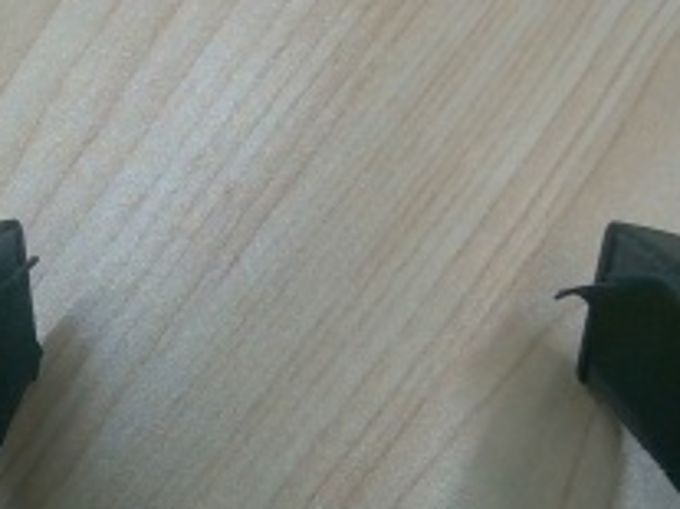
- Let me know the depth of point (606, 497). Tell me briefly.
- Roughly 4 inches from the viewpoint.
- For this image, determine the depth of point (372, 4). Tell me briefly.
- Looks like 5 inches.
- What's the depth of point (54, 454) in this frame? Tell me briefly.
- About 4 inches.
- How far does point (523, 435) lie from the point of view of this shot? Tell me briefly.
- Somewhere near 4 inches.
- Would point (24, 435) be more than 2 inches from the camera in this shot? Return a boolean.
- true
- Find the depth of point (530, 454). Tell me briefly.
- 4 inches or so.
